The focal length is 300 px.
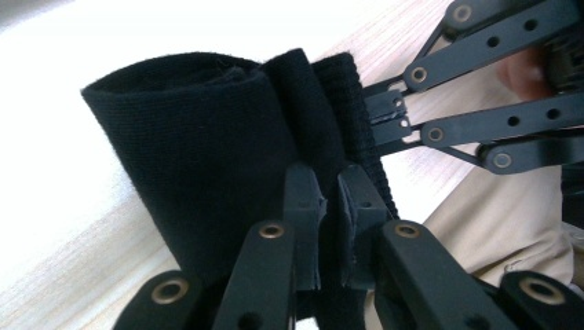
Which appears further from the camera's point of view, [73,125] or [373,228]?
[73,125]

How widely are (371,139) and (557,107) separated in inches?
2.33

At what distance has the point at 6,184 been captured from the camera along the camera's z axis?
97 millimetres

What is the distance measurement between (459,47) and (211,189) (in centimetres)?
9.4

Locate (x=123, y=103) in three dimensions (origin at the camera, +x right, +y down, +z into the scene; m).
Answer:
(-0.039, -0.014, 0.069)

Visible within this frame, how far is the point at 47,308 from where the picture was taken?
0.341ft

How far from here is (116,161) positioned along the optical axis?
110mm

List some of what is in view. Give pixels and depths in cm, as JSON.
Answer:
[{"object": "black knit cloth", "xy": [207, 171], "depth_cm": 7.8}]

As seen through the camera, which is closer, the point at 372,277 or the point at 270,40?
the point at 372,277

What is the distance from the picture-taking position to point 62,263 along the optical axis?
4.13 inches

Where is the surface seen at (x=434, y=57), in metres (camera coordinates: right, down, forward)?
(0.051, -0.039, 0.106)

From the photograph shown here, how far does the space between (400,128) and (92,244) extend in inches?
4.78

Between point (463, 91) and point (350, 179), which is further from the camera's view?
point (463, 91)

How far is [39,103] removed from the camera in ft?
0.33

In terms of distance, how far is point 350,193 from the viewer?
0.08 m

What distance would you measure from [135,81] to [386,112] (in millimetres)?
82

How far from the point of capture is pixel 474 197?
0.943 feet

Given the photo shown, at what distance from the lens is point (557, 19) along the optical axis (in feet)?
0.30
